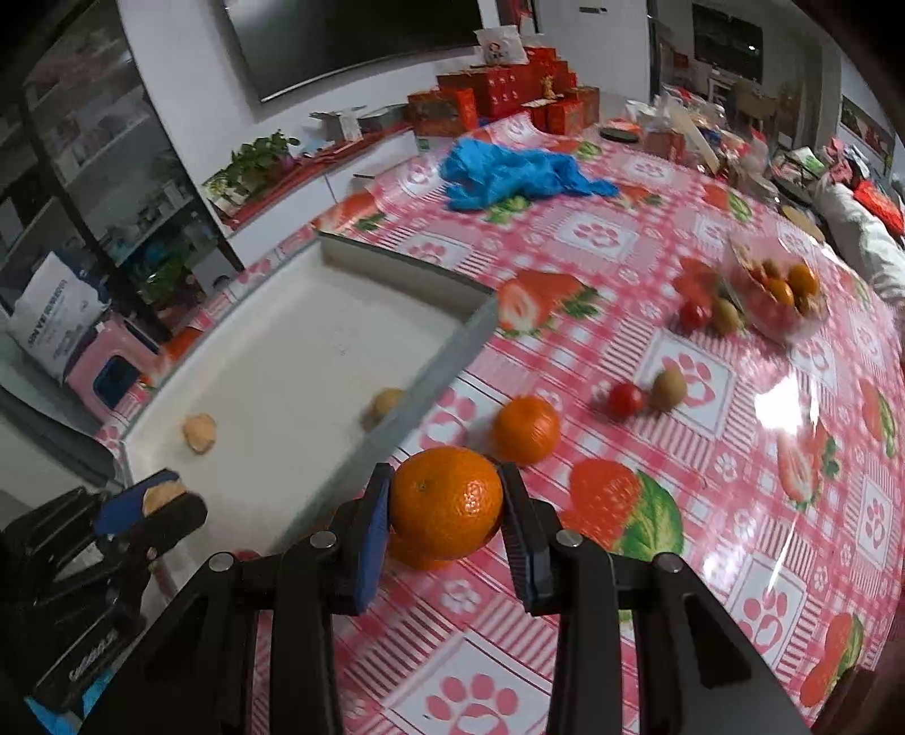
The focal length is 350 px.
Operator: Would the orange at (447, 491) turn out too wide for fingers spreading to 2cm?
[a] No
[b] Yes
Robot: [b] Yes
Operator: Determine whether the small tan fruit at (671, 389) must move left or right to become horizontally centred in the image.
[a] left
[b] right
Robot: [a] left
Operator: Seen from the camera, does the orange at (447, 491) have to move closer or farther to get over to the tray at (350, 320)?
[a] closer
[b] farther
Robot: [b] farther
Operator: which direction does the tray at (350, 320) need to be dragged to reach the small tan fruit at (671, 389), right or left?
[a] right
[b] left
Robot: [a] right
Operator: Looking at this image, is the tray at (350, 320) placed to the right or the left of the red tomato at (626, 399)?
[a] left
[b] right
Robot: [a] left
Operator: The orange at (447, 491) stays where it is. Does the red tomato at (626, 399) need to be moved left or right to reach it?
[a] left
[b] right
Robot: [a] left
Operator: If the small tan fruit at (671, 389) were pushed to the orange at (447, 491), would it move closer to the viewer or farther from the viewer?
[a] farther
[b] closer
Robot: [b] closer
